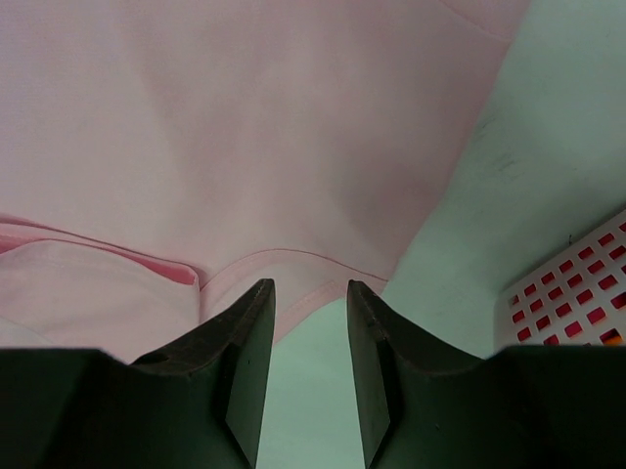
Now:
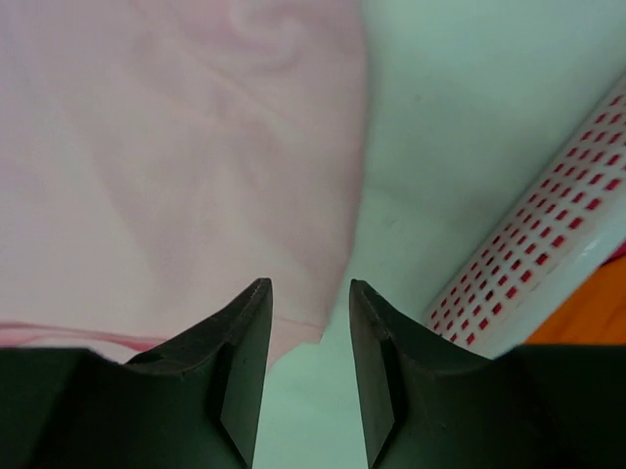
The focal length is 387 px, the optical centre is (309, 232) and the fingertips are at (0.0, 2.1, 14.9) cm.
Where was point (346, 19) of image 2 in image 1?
out of view
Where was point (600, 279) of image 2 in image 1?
out of view
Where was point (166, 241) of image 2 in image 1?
[209, 142]
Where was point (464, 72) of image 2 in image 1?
out of view
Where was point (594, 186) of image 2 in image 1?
out of view
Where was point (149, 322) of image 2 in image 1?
[175, 242]
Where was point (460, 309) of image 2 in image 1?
[560, 304]
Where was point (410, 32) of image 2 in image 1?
out of view
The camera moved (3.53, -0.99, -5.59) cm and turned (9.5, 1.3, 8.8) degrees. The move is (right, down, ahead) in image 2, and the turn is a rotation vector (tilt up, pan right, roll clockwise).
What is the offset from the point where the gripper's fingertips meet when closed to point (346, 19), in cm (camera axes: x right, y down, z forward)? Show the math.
In image 1: out of view, so can't triangulate
Depth: about 19.6 cm
Right of the camera = (x - centre x) * depth / focal length = (346 - 309) * 19.6 / 387 = 1.9 cm
Down from the camera = (y - centre y) * depth / focal length = (19 - 232) * 19.6 / 387 = -10.8 cm
From the fingertips = (right, down, depth) - fingertips = (1.9, -10.8, 19.6) - (0.0, 2.1, 14.9) = (1.9, -12.9, 4.7) cm
Is that point where the fingertips would close? no
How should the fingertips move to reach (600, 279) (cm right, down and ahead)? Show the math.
In image 1: out of view, so can't triangulate
Depth: about 20.8 cm
Right of the camera: about 15.9 cm
Down from the camera: about 2.6 cm
From the fingertips = (right, down, depth) - fingertips = (15.9, 2.6, 20.8) - (0.0, 2.1, 14.9) = (15.9, 0.5, 5.9) cm
Is that point where the fingertips would close? no
